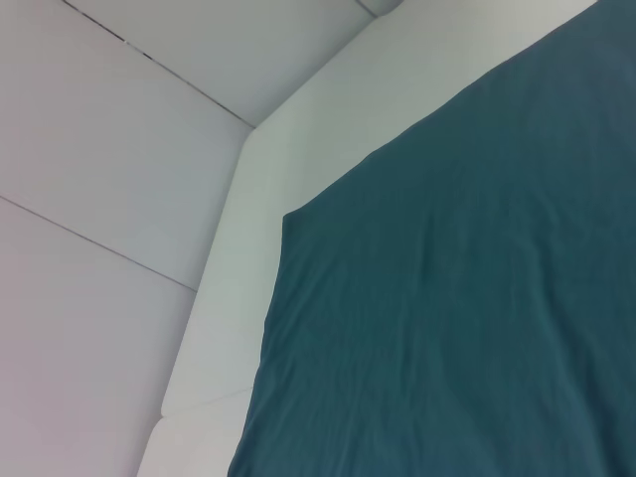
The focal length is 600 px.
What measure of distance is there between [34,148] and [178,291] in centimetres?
32.5

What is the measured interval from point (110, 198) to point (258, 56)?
1.199 ft

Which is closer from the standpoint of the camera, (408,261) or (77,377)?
(408,261)

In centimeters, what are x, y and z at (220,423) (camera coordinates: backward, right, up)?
(-74.9, -12.9, -22.7)

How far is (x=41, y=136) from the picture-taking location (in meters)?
0.979

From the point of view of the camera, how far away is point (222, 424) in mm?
744

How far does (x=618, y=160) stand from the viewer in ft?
1.444

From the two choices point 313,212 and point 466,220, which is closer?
point 466,220

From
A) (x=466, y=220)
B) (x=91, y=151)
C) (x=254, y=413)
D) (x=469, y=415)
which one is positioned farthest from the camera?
(x=91, y=151)

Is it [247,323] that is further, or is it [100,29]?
[100,29]

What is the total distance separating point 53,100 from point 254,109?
0.373m

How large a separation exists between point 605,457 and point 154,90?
3.275 feet

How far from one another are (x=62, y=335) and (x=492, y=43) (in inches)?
28.51

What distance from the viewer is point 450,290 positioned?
51.7 centimetres

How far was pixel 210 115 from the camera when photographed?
1.193 meters

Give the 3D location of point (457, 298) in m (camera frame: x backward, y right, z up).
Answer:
(-0.506, 0.112, -0.049)

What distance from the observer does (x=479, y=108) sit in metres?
0.617

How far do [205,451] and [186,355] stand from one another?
0.231 meters

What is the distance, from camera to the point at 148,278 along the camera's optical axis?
1.028m

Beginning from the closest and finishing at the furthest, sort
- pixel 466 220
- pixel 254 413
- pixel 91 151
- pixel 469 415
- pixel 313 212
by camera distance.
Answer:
pixel 469 415 < pixel 466 220 < pixel 254 413 < pixel 313 212 < pixel 91 151

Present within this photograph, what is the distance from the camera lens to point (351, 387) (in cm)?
56.6

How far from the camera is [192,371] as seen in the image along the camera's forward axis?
90.2 cm

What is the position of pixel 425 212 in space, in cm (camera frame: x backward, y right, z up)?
(-60.4, 10.2, 2.9)
